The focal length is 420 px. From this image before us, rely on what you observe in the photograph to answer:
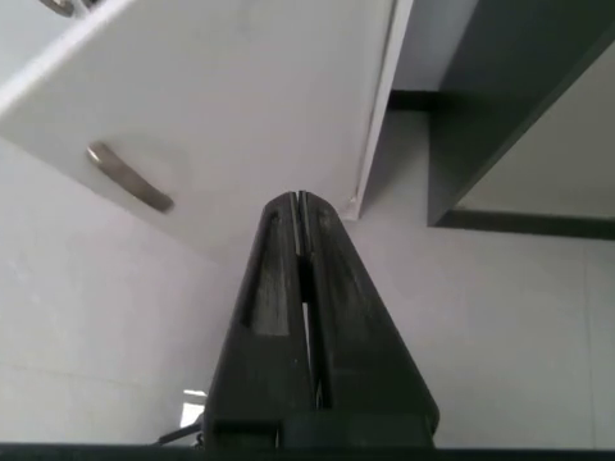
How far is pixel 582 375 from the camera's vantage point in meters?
0.96

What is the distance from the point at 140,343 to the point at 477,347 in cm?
80.6

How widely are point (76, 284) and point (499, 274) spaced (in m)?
1.06

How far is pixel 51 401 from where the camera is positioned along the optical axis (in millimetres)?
1012

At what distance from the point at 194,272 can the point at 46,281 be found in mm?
424

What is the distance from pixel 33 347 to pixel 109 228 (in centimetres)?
37.2

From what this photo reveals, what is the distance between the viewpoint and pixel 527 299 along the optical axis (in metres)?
0.99

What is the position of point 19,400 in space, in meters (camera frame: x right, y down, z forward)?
(-0.749, 0.443, 1.018)

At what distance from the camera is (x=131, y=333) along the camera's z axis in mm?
1035

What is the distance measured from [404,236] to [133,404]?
779 mm

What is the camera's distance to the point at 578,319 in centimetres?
97.9

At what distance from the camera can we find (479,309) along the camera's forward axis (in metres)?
1.00

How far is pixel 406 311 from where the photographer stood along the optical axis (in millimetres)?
1002

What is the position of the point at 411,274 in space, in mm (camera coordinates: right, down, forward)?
(241, 104, 1017)

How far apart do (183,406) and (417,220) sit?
0.72 metres

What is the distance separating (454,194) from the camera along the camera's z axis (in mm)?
813

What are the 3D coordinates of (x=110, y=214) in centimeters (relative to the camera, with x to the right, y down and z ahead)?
(-54.4, -4.5, 110.7)

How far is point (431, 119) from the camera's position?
106.7cm
